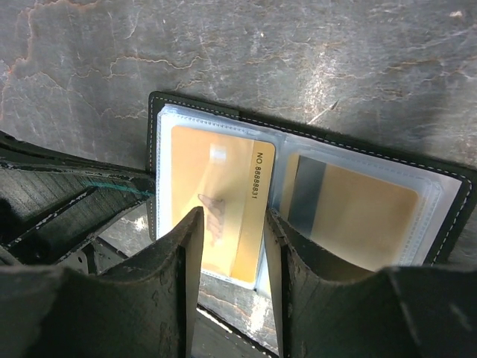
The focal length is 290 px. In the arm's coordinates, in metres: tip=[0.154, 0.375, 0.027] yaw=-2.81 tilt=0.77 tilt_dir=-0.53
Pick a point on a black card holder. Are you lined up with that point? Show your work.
Black card holder: at (460, 208)
Going straight down, the gripper lands at: (238, 210)
Error right in the picture ≈ 0.092 m
Error up in the picture ≈ 0.019 m
Picture right, in the arm's axes = (cos(yaw), sin(yaw)) = (cos(-2.81), sin(-2.81)) = (-0.946, -0.326)
Picture up, in the arm's axes = (-sin(yaw), cos(yaw)) = (0.326, -0.946)
Move = error right · picture right + error up · picture up = 0.092 · (-0.946, -0.326) + 0.019 · (0.326, -0.946) = (-0.081, -0.048) m
New position = tip + move = (0.154, 0.375) + (-0.081, -0.048) = (0.073, 0.327) m
Distance to move = √((-0.081)² + (-0.048)²) = 0.094 m
Lined up (within 0.02 m)? 0.094 ≥ 0.02, so no
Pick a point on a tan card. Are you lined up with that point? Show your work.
Tan card: at (220, 171)
Going straight down, the gripper lands at: (238, 210)
Error right in the picture ≈ -0.010 m
Error up in the picture ≈ 0.020 m
Picture right, in the arm's axes = (cos(yaw), sin(yaw)) = (cos(-2.81), sin(-2.81)) = (-0.946, -0.326)
Picture up, in the arm's axes = (-sin(yaw), cos(yaw)) = (0.326, -0.946)
Move = error right · picture right + error up · picture up = -0.010 · (-0.946, -0.326) + 0.020 · (0.326, -0.946) = (0.016, -0.016) m
New position = tip + move = (0.154, 0.375) + (0.016, -0.016) = (0.170, 0.359) m
Distance to move = √(0.016² + (-0.016)²) = 0.023 m
Lined up (within 0.02 m)? 0.023 ≥ 0.02, so no
